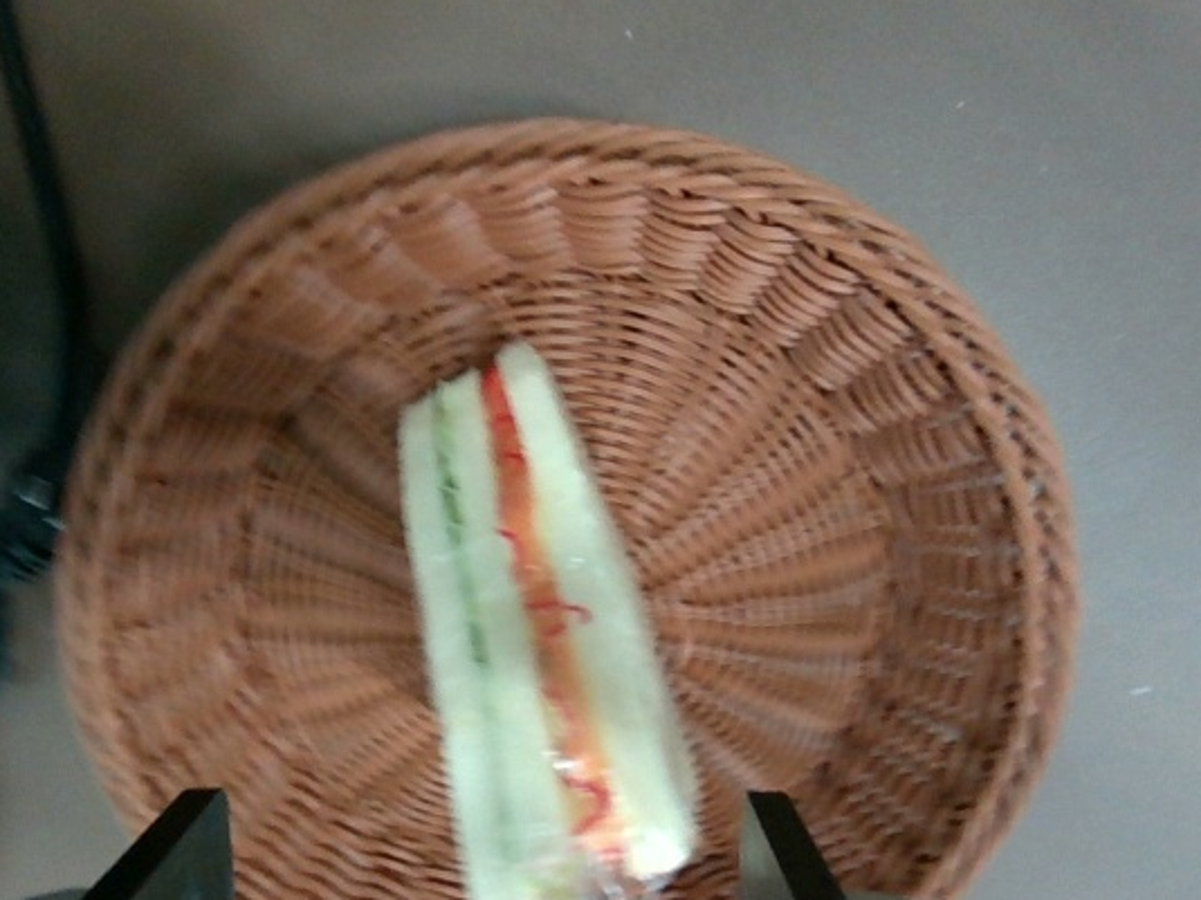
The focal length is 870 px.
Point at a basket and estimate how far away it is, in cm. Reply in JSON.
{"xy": [829, 465], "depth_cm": 27.8}
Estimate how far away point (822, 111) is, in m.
0.263
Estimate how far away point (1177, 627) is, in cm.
30.7
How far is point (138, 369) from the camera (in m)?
0.232
